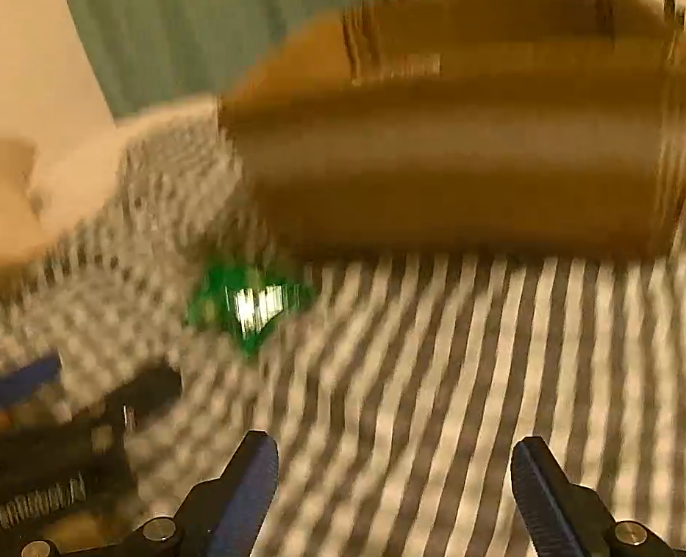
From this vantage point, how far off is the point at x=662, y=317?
Seen from the camera, the point at x=662, y=317 lies at a depth of 21.3 cm.
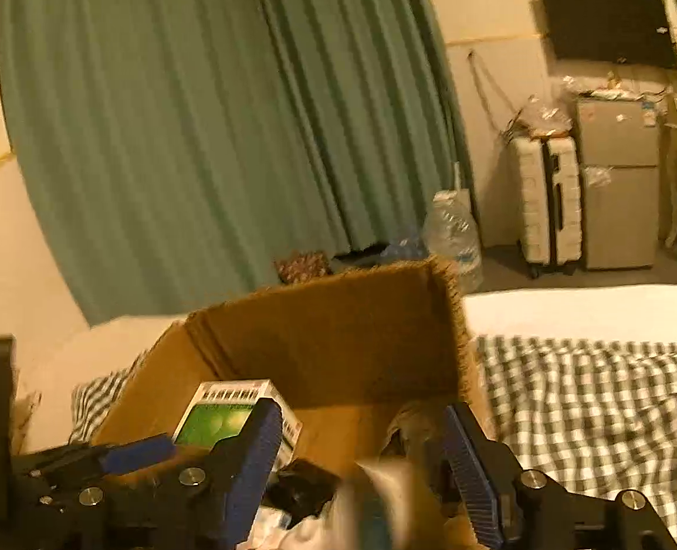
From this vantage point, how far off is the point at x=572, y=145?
Seen from the camera, the point at x=572, y=145 lies at a depth of 119.6 cm.
